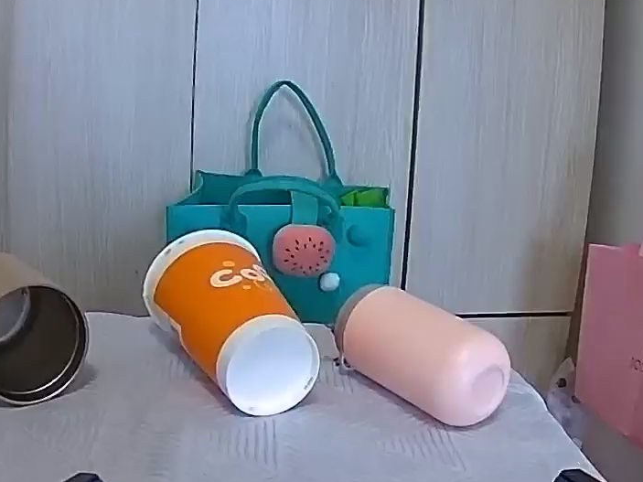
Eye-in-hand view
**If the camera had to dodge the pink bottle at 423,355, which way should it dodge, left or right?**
left

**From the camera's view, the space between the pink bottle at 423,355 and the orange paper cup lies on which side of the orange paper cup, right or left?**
right

